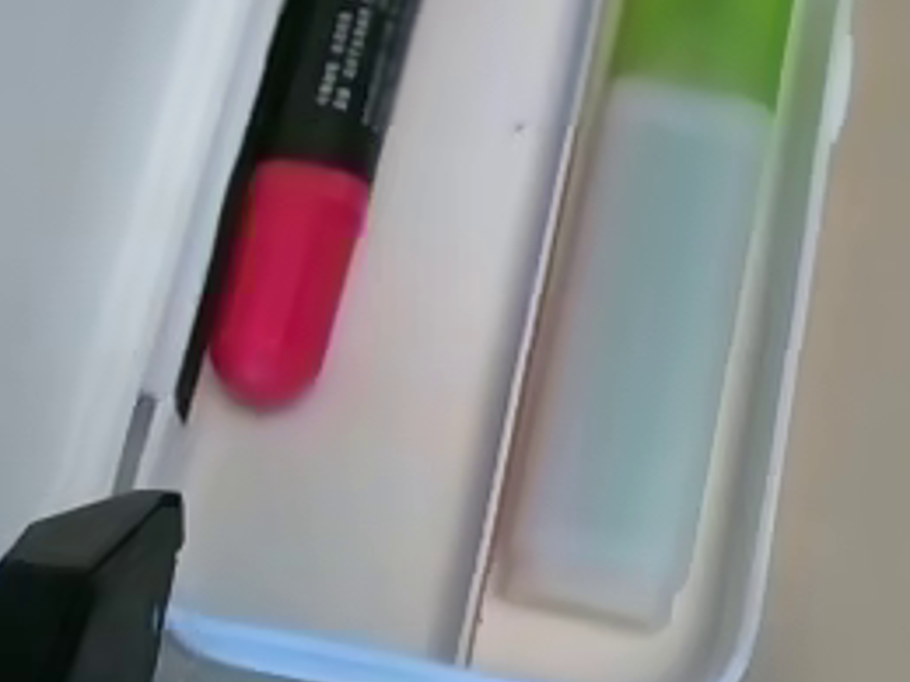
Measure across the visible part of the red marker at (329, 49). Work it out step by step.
Actual size ≈ 1.9 cm
Opposite edges: (279, 35), (400, 69)
Size in the image = √((400 - 279)² + (69 - 35)²) = 126 px
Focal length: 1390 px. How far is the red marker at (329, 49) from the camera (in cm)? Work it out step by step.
Depth = focal length × actual size / size in the image = 1390 × 1.9 / 126 = 21.0 cm
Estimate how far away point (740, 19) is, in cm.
20.8
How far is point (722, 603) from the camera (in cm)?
19.2
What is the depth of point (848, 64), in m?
0.213
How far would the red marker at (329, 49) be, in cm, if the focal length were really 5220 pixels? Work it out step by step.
Depth = focal length × actual size / size in the image = 5220 × 1.9 / 126 = 78.7 cm
